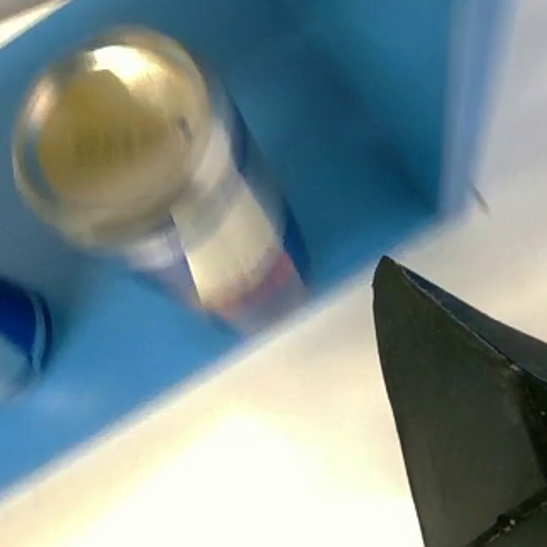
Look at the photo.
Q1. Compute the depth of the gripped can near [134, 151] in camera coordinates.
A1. Roughly 15.8 cm.

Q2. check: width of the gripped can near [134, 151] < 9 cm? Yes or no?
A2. Yes.

